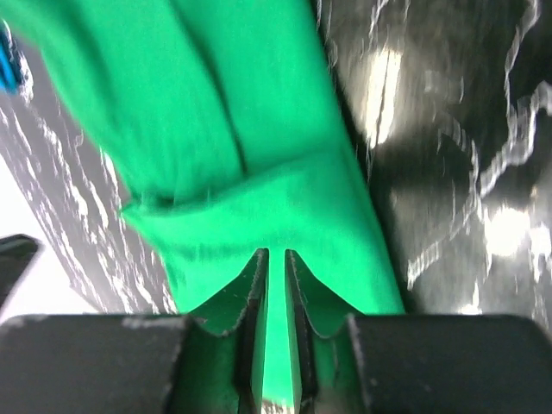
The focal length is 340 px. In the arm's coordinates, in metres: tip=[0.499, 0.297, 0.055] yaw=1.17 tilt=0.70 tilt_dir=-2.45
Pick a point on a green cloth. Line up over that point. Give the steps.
Green cloth: at (205, 97)
Spot straight below the gripper: (308, 225)
Gap right in the image: about -0.063 m
Gap up in the image: about 0.054 m
Image right, in the arm's axes = (cos(yaw), sin(yaw)) = (cos(1.17), sin(1.17)) = (0.390, 0.921)
Image up, in the arm's axes = (-sin(yaw), cos(yaw)) = (-0.921, 0.390)
Move = gap right * image right + gap up * image up = -0.063 * (0.390, 0.921) + 0.054 * (-0.921, 0.390) = (-0.074, -0.037) m
New position = tip + move = (0.499, 0.297) + (-0.074, -0.037) = (0.425, 0.260) m
Distance to move = sqrt((-0.074)^2 + (-0.037)^2) = 0.083 m
Lined up already (within 0.02 m)? 0.083 >= 0.02, so no
